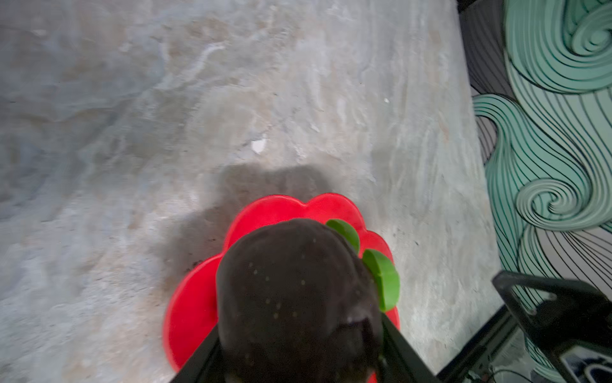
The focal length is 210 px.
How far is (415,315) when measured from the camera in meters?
0.36

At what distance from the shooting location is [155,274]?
0.643ft

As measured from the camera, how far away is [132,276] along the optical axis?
0.617 feet

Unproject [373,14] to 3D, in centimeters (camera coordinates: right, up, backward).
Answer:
(12.4, 29.4, -37.0)

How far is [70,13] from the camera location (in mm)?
183

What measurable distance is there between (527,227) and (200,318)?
73.4cm

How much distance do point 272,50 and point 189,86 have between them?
0.11 metres

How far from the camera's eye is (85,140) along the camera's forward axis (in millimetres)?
181

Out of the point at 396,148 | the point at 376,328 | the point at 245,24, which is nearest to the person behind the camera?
the point at 376,328

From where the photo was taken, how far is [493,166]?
0.57 meters

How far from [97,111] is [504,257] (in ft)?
2.79

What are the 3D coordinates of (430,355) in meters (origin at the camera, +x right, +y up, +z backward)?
(0.224, -0.256, -0.371)

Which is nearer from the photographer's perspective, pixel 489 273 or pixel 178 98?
pixel 178 98

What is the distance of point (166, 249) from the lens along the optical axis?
0.662ft

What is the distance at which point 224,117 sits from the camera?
23.6 centimetres

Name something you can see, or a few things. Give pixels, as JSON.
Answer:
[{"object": "dark round fruit", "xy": [290, 291]}]

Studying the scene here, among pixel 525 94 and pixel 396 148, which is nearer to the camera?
pixel 396 148

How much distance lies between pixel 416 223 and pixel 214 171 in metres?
0.34
